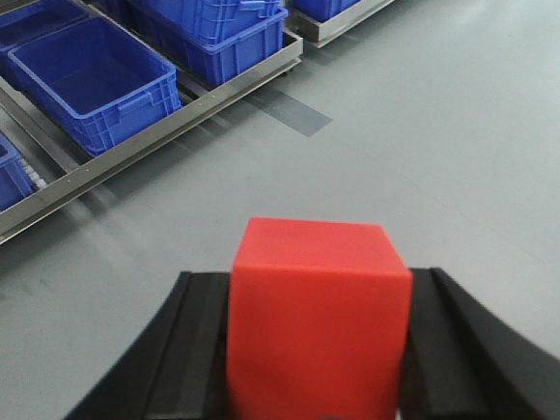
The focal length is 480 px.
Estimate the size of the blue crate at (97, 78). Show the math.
True size ≈ 36.3 cm
Edge pixels: (43, 109), (151, 49)
Size in the image = √((151 − 43)² + (109 − 49)²) = 124 px
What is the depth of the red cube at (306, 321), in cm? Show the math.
True size ≈ 3.7 cm
Edge pixels: (230, 317), (407, 327)
Size in the image = √((407 − 230)² + (327 − 317)²) = 177 px
Depth = focal length × true size ÷ size in the image = 480 × 3.7 ÷ 177 = 10.0 cm
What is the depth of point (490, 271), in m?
1.231
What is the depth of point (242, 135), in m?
1.742
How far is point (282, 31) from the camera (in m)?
1.670
